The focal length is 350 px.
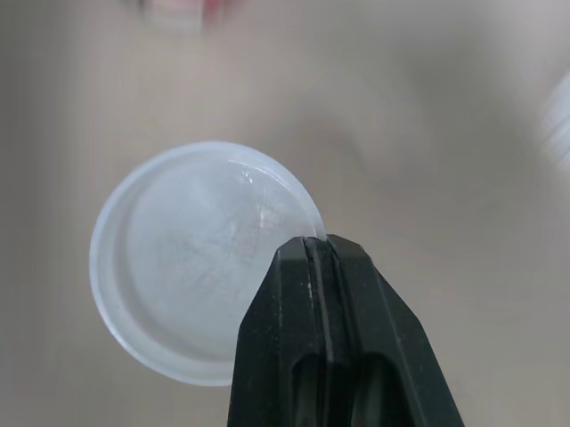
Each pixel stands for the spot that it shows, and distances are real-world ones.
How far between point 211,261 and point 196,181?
0.082ft

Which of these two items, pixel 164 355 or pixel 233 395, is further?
pixel 164 355

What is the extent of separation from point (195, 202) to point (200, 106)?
0.255 feet

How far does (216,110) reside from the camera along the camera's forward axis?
16.5 cm

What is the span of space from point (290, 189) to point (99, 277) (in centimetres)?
5.9

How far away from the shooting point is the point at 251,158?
0.343 ft

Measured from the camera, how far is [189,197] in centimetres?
10.6

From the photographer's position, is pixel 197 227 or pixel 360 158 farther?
pixel 360 158

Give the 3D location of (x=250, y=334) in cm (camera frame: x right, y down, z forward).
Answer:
(-0.6, 2.1, 6.1)

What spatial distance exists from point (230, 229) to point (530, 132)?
164 millimetres

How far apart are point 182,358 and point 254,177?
0.180 feet

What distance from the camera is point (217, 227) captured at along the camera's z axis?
107 mm

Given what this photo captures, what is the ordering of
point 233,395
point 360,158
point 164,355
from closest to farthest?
point 233,395
point 164,355
point 360,158

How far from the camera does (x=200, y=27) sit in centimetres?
18.1

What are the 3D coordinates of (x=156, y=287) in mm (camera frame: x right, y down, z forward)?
(-38, 21, 100)

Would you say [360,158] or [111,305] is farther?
[360,158]

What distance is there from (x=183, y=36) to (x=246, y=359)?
0.175 m

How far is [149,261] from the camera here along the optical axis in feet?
0.334

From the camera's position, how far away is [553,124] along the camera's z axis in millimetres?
178

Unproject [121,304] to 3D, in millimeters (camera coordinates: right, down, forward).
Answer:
(-46, 25, 95)

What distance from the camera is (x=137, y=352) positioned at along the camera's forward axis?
0.090 metres

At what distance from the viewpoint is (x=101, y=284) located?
9.5 cm

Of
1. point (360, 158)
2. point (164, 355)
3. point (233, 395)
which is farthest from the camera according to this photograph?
point (360, 158)
